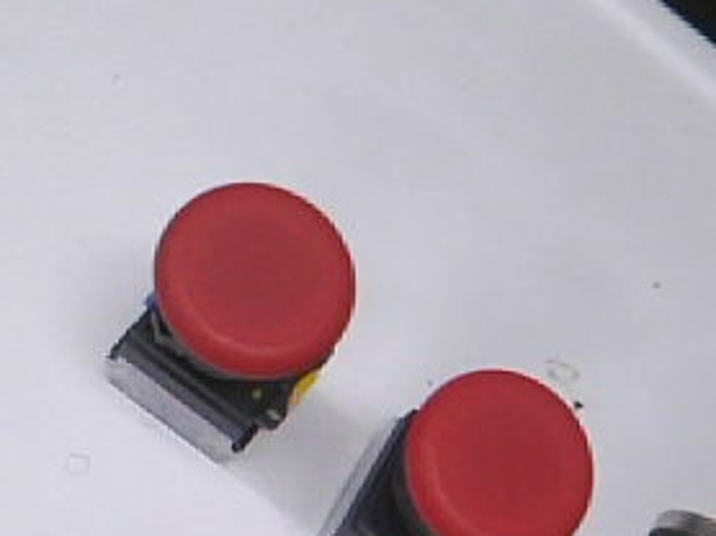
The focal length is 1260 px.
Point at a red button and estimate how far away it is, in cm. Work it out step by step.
Pixel: (253, 266)
Edges: (155, 280), (354, 280)
Apparent span = 354 - 155 = 199 px
Actual span ≈ 3.8 cm
Distance from the camera = focal length · actual span / apparent span = 1260 · 3.8 / 199 = 24.1 cm
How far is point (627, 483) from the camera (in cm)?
33.4
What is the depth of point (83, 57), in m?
0.32
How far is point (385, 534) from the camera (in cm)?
27.0
